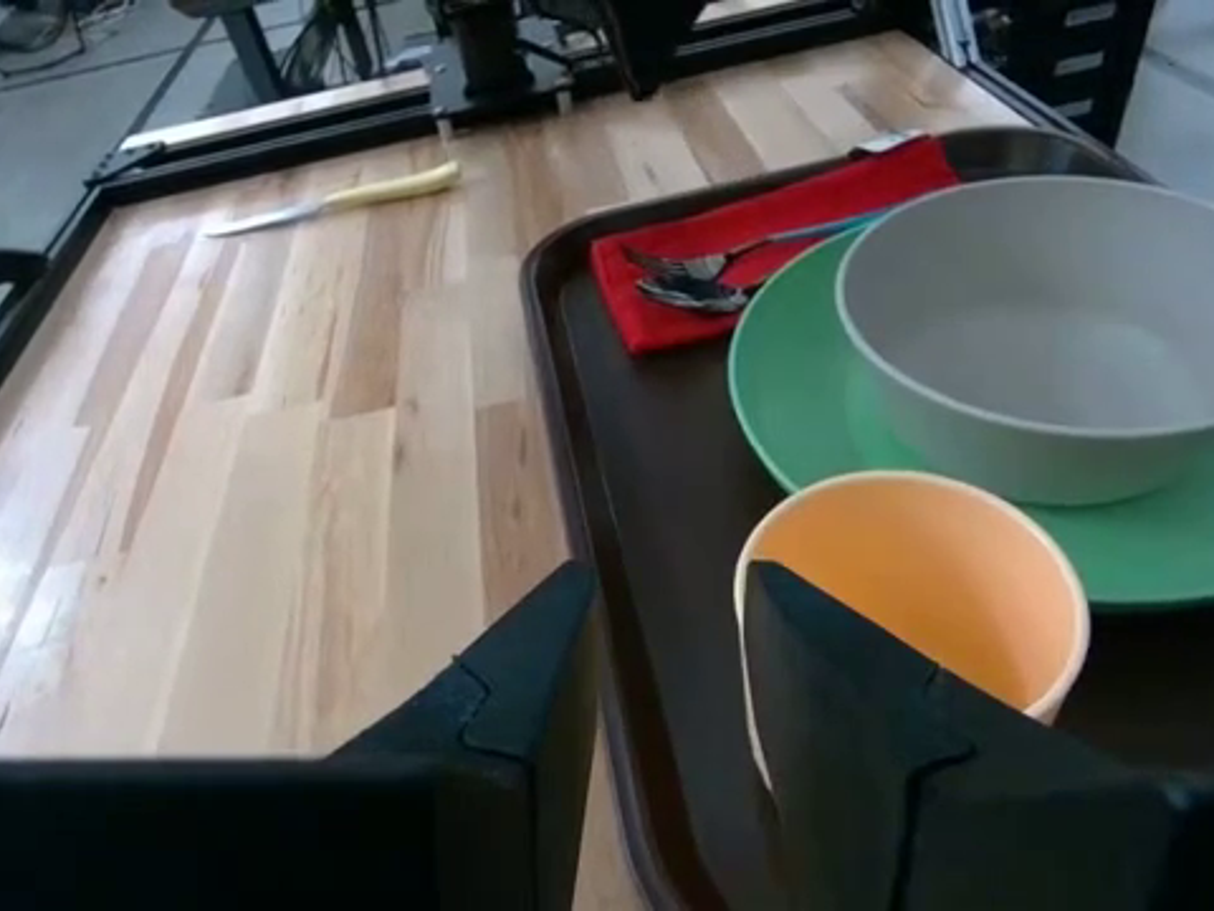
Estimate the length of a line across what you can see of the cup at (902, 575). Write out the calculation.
Actual size ≈ 8.8 cm
Edge pixels: (749, 534), (1089, 625)
Apparent size = √((1089 - 749)² + (625 - 534)²) = 352 px
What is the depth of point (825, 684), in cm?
7.5
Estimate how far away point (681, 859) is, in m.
0.26
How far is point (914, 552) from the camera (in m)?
0.25
